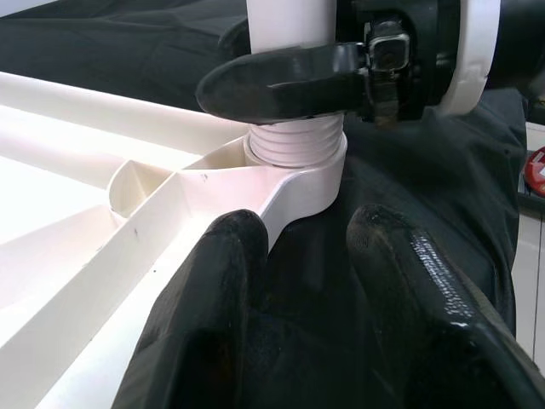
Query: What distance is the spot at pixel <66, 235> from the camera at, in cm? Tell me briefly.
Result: 15.9cm or so.
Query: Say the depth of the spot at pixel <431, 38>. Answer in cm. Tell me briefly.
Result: 10.6cm.
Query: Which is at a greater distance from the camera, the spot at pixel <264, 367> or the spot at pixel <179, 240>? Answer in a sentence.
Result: My answer is the spot at pixel <179, 240>.
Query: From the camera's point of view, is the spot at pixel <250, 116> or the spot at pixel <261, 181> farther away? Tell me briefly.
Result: The spot at pixel <261, 181>, by depth.
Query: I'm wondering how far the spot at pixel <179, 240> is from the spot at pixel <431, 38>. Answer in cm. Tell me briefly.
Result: roughly 12.9cm
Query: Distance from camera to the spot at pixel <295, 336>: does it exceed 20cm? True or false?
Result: False.
